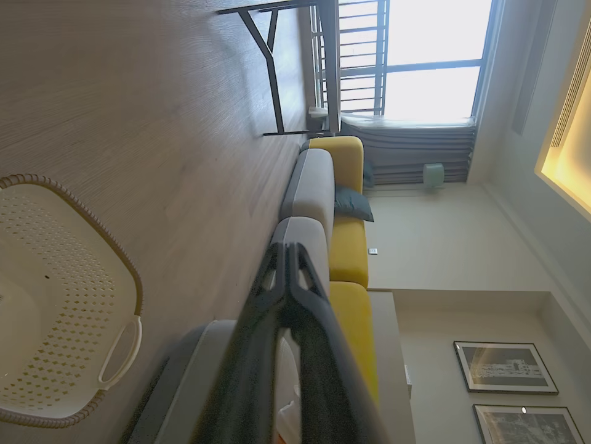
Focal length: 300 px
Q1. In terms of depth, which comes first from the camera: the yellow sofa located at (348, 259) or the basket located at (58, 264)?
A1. basket

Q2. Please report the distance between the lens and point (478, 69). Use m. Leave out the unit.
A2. 3.472

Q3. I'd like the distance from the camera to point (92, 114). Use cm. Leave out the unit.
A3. 59.0

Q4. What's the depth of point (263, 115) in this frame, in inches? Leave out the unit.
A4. 70.3

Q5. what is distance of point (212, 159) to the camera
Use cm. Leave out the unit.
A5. 111.7

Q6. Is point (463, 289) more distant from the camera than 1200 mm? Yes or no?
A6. yes

